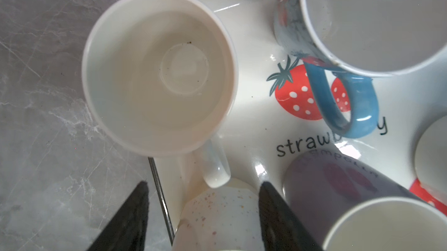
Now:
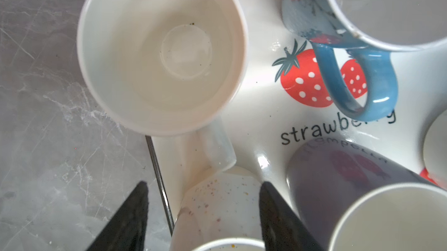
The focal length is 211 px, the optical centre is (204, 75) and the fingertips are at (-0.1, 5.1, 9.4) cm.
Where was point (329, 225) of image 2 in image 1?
[321, 234]
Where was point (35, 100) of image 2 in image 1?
[41, 116]
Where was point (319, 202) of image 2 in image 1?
[313, 212]
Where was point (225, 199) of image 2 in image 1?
[221, 212]
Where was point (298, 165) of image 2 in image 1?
[293, 178]
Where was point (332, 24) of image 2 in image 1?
[314, 52]
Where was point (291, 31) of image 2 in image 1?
[284, 48]
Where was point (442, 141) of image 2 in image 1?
[433, 152]
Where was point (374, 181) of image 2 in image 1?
[364, 194]
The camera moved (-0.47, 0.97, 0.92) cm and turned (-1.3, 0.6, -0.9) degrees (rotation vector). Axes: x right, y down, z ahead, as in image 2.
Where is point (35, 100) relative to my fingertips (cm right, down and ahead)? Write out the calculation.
In image 1: (41, 116)
Lens distortion: small
Corrected for the turn = (41, 116) rotated by (1.3, -0.6, 0.9) degrees = (38, 109)
Shift in y = 109 - 100 = 9 px, too small to triangulate
Estimated depth ≈ 21.5 cm
Right of the camera = (x - centre x) × depth / focal length = (35 - 204) × 21.5 / 211 = -17.2 cm
Down from the camera = (y - centre y) × depth / focal length = (100 - 75) × 21.5 / 211 = 2.5 cm
From the fingertips = (right, down, depth) - fingertips = (-17.2, 2.5, 21.5) - (-0.1, 5.1, 9.4) = (-17.1, -2.6, 12.1) cm
Would closing now pinch that exact spot? no
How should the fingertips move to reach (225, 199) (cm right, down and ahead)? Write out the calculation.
In image 1: (221, 212)
Lens distortion: small
Corrected for the turn = (221, 212) rotated by (1.3, -0.6, 0.9) degrees = (216, 205)
Shift in x = 216 - 225 = -9 px, too small to triangulate
Estimated depth ≈ 14.2 cm
Right of the camera ≈ 1.4 cm
Down from the camera ≈ 7.8 cm
From the fingertips = (right, down, depth) - fingertips = (1.4, 7.8, 14.2) - (-0.1, 5.1, 9.4) = (1.5, 2.7, 4.8) cm
Would closing now pinch that exact spot? no
